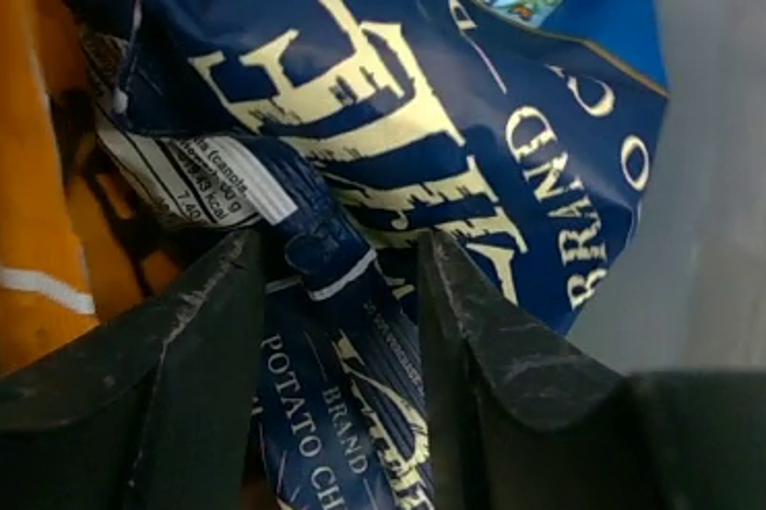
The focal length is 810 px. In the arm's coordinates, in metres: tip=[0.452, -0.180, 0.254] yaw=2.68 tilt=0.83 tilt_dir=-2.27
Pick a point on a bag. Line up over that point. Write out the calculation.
Bag: pixel (345, 65)
Where the gripper would land: (339, 247)
Gap right in the image ≈ -0.002 m
Gap up in the image ≈ 0.033 m
Image right, in the arm's axes = (cos(yaw), sin(yaw)) = (cos(2.68), sin(2.68)) = (-0.895, 0.445)
Image up, in the arm's axes = (-sin(yaw), cos(yaw)) = (-0.445, -0.895)
Move = gap right * image right + gap up * image up = -0.002 * (-0.895, 0.445) + 0.033 * (-0.445, -0.895) = (-0.013, -0.030) m
New position = tip + move = (0.452, -0.180) + (-0.013, -0.030) = (0.439, -0.210) m
Length of the move = sqrt((-0.013)^2 + (-0.030)^2) = 0.033 m
Lined up to begin with (within 0.02 m)? 0.033 >= 0.02, so no
